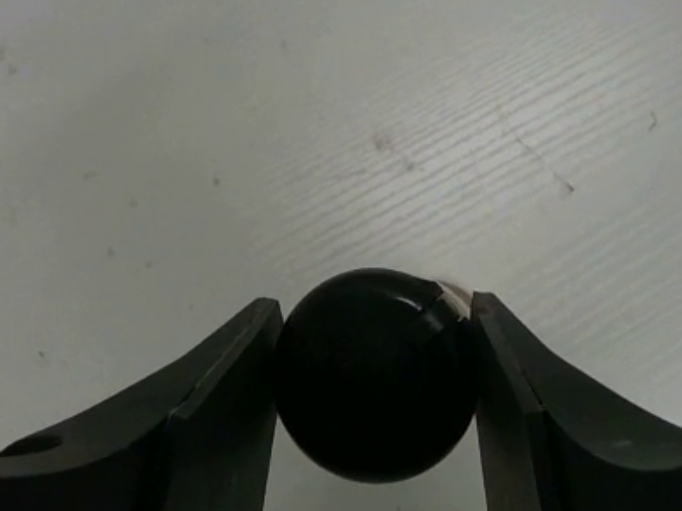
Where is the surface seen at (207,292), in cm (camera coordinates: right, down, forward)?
(-4.6, 1.3, 24.6)

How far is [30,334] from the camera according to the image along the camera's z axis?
25.5cm

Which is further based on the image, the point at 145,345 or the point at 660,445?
the point at 145,345

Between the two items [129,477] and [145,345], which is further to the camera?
[145,345]

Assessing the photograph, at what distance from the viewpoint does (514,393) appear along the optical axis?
0.091 m

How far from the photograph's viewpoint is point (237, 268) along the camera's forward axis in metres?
0.245

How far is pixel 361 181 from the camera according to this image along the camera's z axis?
0.790 ft

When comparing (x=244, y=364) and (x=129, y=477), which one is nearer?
(x=129, y=477)

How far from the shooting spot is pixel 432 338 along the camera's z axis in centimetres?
12.5

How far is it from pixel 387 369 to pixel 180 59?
0.170 metres

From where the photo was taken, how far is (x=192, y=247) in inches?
9.77

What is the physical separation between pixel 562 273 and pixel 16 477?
0.670 ft

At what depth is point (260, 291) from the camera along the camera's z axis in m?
0.244

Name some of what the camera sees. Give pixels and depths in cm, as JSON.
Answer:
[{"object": "bottle", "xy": [371, 400], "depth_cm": 12.6}, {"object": "desk", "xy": [536, 9], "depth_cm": 23.5}]

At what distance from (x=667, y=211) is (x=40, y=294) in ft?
0.731

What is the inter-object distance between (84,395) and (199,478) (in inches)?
6.95

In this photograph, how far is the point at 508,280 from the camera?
232 millimetres

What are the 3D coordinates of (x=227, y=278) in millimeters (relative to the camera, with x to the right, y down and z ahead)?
(-40, 8, 246)
